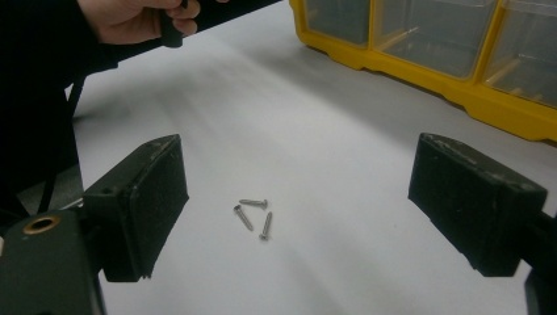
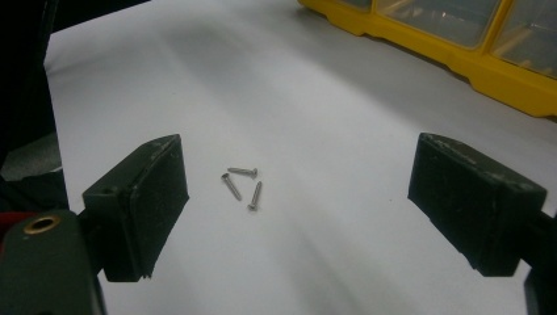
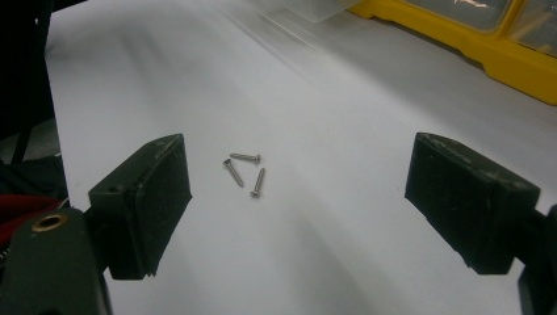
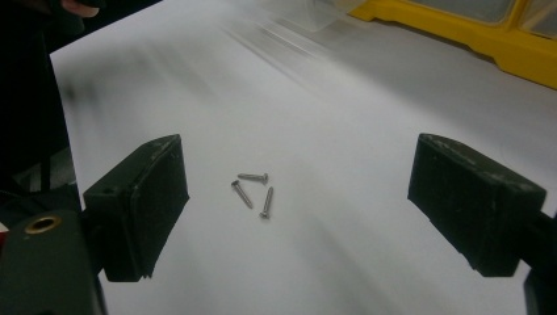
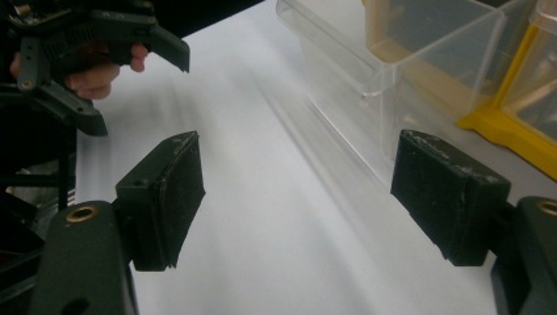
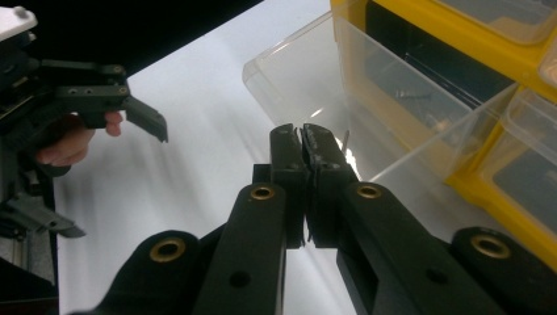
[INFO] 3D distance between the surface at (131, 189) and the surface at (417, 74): 28.5 cm
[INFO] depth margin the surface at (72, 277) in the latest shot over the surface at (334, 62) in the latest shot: 4.5 cm
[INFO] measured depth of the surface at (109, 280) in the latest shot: 25.5 cm
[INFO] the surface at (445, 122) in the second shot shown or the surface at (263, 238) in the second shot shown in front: the surface at (263, 238) in the second shot shown
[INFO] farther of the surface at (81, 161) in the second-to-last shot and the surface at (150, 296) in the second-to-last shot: the surface at (81, 161) in the second-to-last shot
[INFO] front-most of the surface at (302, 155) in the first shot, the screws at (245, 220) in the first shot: the screws at (245, 220) in the first shot
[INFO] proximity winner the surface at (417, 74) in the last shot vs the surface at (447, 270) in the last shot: the surface at (447, 270) in the last shot
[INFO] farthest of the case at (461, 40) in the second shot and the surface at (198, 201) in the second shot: the case at (461, 40) in the second shot
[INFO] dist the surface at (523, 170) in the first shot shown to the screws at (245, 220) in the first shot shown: 20.6 cm
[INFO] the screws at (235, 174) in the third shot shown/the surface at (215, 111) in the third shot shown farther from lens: the surface at (215, 111) in the third shot shown
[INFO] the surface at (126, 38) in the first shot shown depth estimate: 33.6 cm
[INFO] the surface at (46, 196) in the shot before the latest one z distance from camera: 120.9 cm
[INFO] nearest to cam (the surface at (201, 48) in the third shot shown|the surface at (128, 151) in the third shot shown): the surface at (128, 151) in the third shot shown
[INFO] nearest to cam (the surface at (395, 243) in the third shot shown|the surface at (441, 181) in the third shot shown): the surface at (441, 181) in the third shot shown
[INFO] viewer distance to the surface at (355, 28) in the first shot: 33.2 cm
